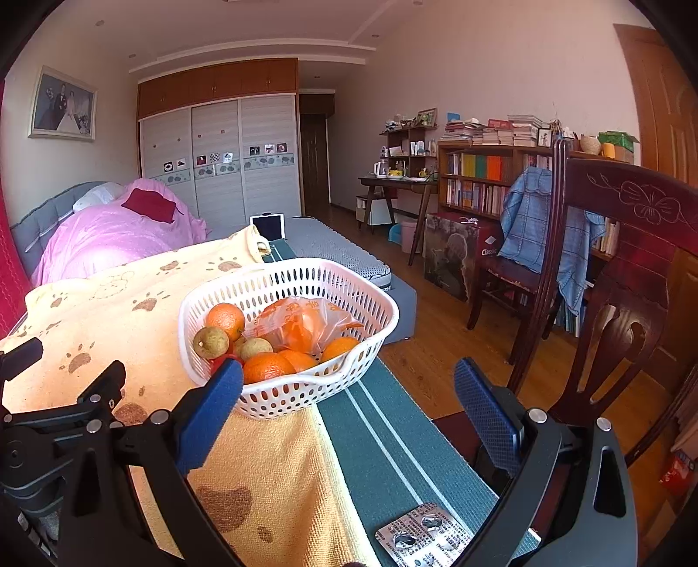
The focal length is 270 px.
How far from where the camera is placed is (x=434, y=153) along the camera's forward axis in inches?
93.21

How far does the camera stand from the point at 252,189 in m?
3.483

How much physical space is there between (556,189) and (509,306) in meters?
1.108

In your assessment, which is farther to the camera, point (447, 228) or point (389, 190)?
point (389, 190)

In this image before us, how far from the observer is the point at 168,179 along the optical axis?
116.56 inches

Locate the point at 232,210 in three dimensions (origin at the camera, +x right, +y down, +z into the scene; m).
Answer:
(-1.609, -1.086, 3.486)

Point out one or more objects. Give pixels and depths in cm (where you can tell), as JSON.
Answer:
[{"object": "white slotted basket", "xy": [374, 318], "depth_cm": 23.1}, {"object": "dark wooden chair", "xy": [619, 279]}]

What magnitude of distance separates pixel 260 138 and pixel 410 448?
13.027 feet

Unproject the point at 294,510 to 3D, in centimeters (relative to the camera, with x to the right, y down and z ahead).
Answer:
(-3.2, 13.9, 12.1)

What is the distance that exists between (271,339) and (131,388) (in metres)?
0.173

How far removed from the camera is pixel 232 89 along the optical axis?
2.754 m

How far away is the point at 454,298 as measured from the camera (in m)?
1.810

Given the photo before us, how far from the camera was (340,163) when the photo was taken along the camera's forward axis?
15.395 ft

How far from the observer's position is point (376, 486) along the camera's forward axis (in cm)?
14.3

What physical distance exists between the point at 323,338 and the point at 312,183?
564.7cm

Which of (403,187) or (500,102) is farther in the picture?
(403,187)

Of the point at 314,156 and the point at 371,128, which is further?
the point at 314,156

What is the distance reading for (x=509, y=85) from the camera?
4.211 ft
